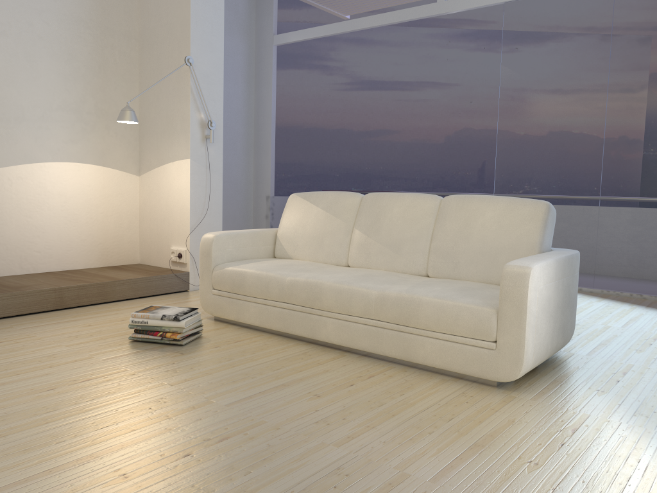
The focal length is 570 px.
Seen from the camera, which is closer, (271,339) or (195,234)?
(271,339)

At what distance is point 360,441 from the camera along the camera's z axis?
196 cm

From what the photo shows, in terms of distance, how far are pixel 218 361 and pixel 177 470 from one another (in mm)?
1109

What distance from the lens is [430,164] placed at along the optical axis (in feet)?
36.2

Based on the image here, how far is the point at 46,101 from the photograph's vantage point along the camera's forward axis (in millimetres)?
4378

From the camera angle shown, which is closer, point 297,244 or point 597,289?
point 297,244

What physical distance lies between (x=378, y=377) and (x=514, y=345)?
62 cm

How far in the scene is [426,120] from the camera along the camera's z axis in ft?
35.9

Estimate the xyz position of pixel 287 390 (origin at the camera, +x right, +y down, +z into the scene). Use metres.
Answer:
(-0.18, 0.62, 2.44)

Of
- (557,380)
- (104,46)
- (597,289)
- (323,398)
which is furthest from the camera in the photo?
(597,289)

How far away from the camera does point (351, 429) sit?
6.75 ft

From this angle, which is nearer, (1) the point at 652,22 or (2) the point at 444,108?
(1) the point at 652,22

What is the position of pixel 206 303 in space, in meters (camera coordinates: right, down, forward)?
(-0.79, 0.37, 3.71)

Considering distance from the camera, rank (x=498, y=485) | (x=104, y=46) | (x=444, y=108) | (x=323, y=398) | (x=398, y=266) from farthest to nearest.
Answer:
(x=444, y=108)
(x=104, y=46)
(x=398, y=266)
(x=323, y=398)
(x=498, y=485)

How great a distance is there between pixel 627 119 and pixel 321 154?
6622 mm

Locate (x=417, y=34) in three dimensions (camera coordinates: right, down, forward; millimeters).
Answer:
(1686, -4022, 10793)

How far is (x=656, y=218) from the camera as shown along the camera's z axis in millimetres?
4875

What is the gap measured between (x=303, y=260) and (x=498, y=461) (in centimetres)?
226

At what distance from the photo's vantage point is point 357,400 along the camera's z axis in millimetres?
2339

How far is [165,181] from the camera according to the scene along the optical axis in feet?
15.9

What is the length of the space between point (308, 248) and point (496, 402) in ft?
6.01

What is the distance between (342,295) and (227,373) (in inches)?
29.0

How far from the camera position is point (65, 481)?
5.39 ft
